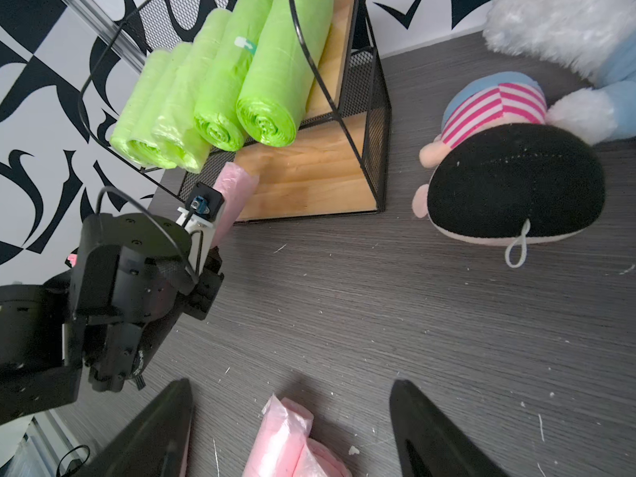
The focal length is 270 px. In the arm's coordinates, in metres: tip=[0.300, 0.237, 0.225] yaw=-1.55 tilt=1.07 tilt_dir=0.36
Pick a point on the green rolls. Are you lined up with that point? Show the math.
Green rolls: at (270, 90)
Going straight down, the gripper lands at: (411, 399)
Error right in the picture ≈ -0.020 m
Error up in the picture ≈ 0.177 m
Picture right, in the arm's axes = (cos(yaw), sin(yaw)) = (cos(-1.55), sin(-1.55)) = (0.021, -1.000)
Picture up, in the arm's axes = (-sin(yaw), cos(yaw)) = (1.000, 0.021)
Move = error right × picture right + error up × picture up = -0.020 × (0.021, -1.000) + 0.177 × (1.000, 0.021) = (0.177, 0.024) m
New position = tip + move = (0.300, 0.237) + (0.177, 0.024) = (0.477, 0.261) m
Distance to move = √(0.177² + 0.024²) = 0.179 m
Lined up (within 0.02 m)? 0.179 ≥ 0.02, so no
